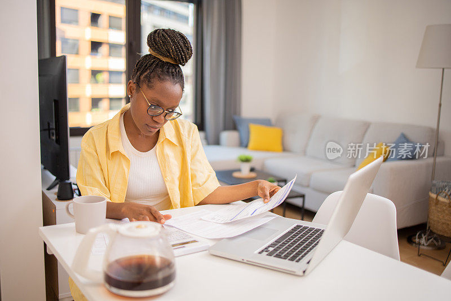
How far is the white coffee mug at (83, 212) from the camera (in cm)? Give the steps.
Edges: (65, 210), (106, 210)
True span ≈ 10.5 cm
Span in the image = 106 - 65 = 41 px
Focal length ≈ 400 px
Distance = focal length * true span / span in the image = 400 * 10.5 / 41 = 102.4 cm
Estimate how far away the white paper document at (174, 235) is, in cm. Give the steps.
Edges: (93, 243), (210, 244)
True span ≈ 28.9 cm
Span in the image = sqrt((210 - 93)^2 + (244 - 243)^2) = 117 px
Distance = focal length * true span / span in the image = 400 * 28.9 / 117 = 98.8 cm
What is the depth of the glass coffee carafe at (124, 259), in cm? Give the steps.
Edges: (73, 260), (175, 260)
True span ≈ 18.1 cm
Span in the image = 175 - 73 = 102 px
Distance = focal length * true span / span in the image = 400 * 18.1 / 102 = 71.0 cm
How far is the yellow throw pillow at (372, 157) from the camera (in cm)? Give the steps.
Edges: (356, 170), (384, 143)
True span ≈ 32.9 cm
Span in the image = sqrt((384 - 356)^2 + (170 - 143)^2) = 39 px
Distance = focal length * true span / span in the image = 400 * 32.9 / 39 = 337.4 cm
